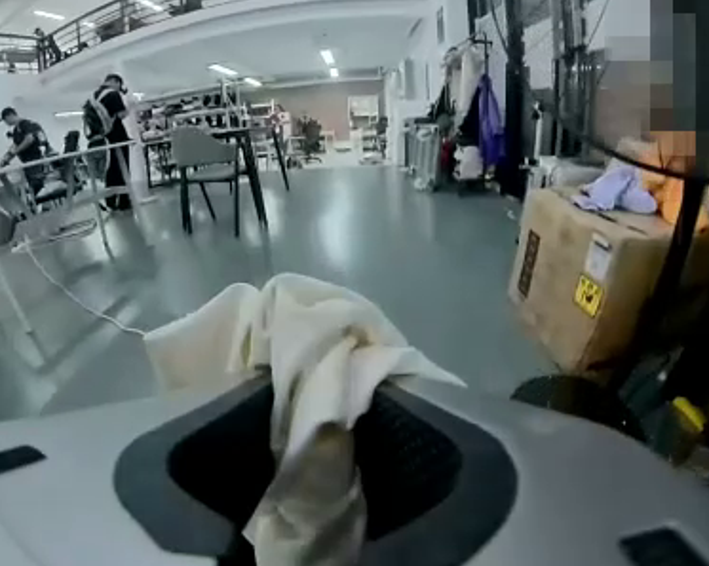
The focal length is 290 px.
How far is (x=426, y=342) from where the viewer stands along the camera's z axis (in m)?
1.016

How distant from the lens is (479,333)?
104.1cm

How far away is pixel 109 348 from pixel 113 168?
2.766 meters

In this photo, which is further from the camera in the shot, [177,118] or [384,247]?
[177,118]

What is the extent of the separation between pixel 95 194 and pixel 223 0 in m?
4.604

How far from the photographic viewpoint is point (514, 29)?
1851mm

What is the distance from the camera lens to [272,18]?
3.242 metres

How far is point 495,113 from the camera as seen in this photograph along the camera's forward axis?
86.61 inches

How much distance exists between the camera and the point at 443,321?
111.3 cm

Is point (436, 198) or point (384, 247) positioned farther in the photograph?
point (436, 198)

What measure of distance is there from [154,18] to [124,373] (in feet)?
20.792

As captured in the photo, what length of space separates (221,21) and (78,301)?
486.7 cm

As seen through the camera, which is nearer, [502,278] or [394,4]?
[502,278]

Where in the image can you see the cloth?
[280,344]

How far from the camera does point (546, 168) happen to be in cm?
110.1

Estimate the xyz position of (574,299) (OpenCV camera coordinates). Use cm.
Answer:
(65.7, 6.9, 77.6)

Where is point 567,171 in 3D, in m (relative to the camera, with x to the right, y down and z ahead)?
(0.923, -0.433, 1.041)

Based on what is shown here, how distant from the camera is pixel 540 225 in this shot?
0.916 meters
